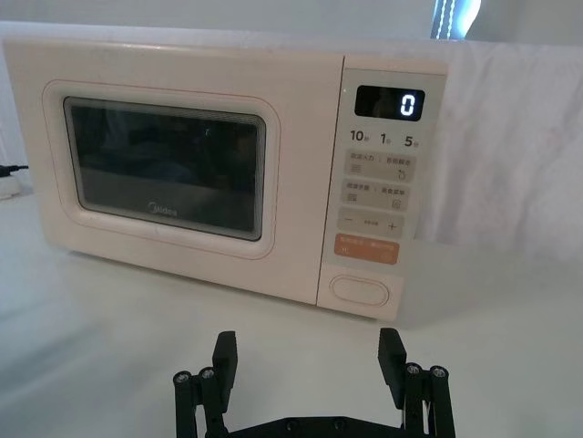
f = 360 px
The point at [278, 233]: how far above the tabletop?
3.4 inches.
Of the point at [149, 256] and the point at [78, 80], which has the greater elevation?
The point at [78, 80].
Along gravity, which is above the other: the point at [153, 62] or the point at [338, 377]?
The point at [153, 62].
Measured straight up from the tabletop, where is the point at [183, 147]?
6.2 inches.
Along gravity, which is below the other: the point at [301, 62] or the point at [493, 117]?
The point at [493, 117].
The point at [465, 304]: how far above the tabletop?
0.0 inches.
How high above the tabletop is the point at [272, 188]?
5.2 inches.
